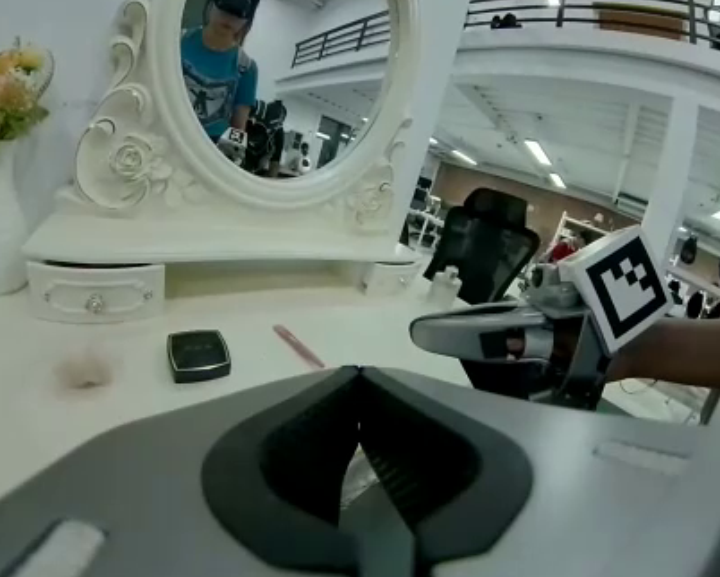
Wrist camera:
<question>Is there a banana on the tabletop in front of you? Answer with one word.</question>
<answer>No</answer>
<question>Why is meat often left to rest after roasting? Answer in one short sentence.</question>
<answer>Resting helps the meat hold on to its juices when it's cut.</answer>
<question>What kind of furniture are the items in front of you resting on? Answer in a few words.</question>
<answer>A white vanity table</answer>
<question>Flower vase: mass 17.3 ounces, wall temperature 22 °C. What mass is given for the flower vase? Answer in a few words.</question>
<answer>17.3 ounces</answer>
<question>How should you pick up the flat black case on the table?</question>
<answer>Grip it gently by its opposite sides and keep it level so that it doesn't pop open or drop.</answer>
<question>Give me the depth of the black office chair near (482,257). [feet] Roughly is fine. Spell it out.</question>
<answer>Four feet.</answer>
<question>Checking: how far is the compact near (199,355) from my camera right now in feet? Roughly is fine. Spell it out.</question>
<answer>One foot.</answer>
